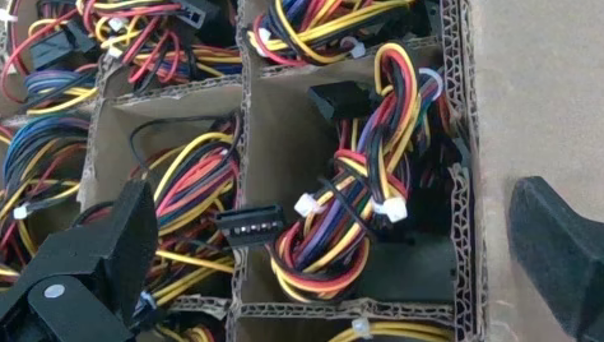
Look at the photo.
1. So how far away from us is pixel 33,308 in this picture? Use a full sentence.
The estimated depth of pixel 33,308 from the camera is 10.1 cm.
2. Estimate how far pixel 148,333 lies from pixel 180,304 in the physical scene. Use a full sentence.
Measured in 3D, the distance from pixel 180,304 to pixel 148,333 is 3.3 cm.
3. How far off is pixel 538,185 from whoever took this picture? Use a full sentence.
The camera sees pixel 538,185 at a depth of 14.1 cm.
4. If I drew a straight line from pixel 33,308 to pixel 538,185, how long would it be? Use a full sentence.
distance from pixel 33,308 to pixel 538,185 is roughly 11.8 cm
5. Which has the larger depth value, pixel 180,304 or pixel 190,50? Use a full sentence.
When pixel 180,304 and pixel 190,50 are compared by camera distance, the farther is pixel 190,50.
6. how far pixel 572,54 from pixel 203,227
Use a full sentence.
The direct distance between pixel 572,54 and pixel 203,227 works out to 14.7 cm.
7. Distance from camera: which is greater, pixel 572,54 or pixel 203,227? Use a full sentence.
Of the pair pixel 572,54 and pixel 203,227, the one farther out is pixel 203,227.
8. What's the camera depth reading for pixel 148,333? Use a full sentence.
In this image, the depth of pixel 148,333 is roughly 23.0 cm.
